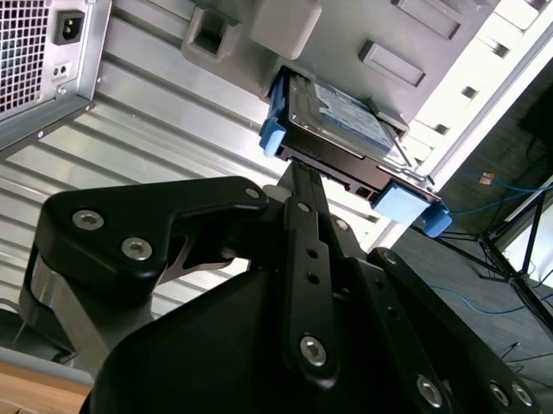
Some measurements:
Prompt: Identify whichever of the blue rails located at x=272, y=129 and the disk located at x=340, y=121 lies farther from the camera.
Response: the disk

Prompt: Tell me how far into the scene the case located at x=44, y=51 sits, measured from the camera. Report lengths in inches.
Response: 9.7 inches

Prompt: Less than 5.7 inches between the lens and the point at x=481, y=388? Yes or no?
Response: yes

Prompt: Which of the point at x=476, y=341 and the point at x=426, y=136 is at the greater distance from the camera?
Response: the point at x=426, y=136

Prompt: Measure how much further back the point at x=462, y=207 is relative to the point at x=308, y=210. Report lengths in inches.
Response: 47.3 inches

Prompt: Farther one, the point at x=35, y=377 or the point at x=493, y=54?
Response: the point at x=35, y=377

